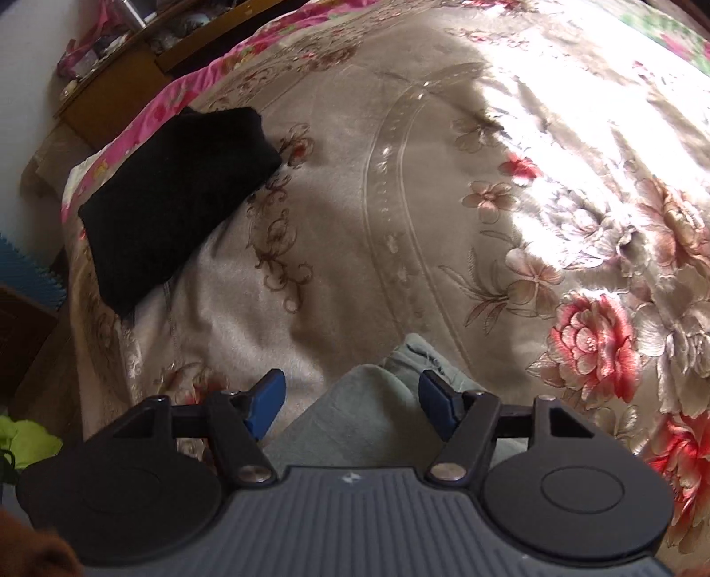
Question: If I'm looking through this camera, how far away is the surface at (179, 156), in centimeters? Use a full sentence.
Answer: The distance from the camera to the surface at (179, 156) is 31.0 cm.

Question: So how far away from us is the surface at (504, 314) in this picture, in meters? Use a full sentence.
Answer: In camera coordinates, the surface at (504, 314) has a depth of 0.189 m.

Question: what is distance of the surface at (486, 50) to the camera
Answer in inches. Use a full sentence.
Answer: Measured from the camera, the surface at (486, 50) is 11.3 in away.

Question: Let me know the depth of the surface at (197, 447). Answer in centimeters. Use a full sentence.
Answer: Looking through the camera, the surface at (197, 447) is about 19.5 cm away.

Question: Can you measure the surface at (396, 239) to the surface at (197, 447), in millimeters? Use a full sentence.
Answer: The segment joining the surface at (396, 239) and the surface at (197, 447) has a length of 205 mm.

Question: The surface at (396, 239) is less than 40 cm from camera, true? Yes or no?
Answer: Yes.

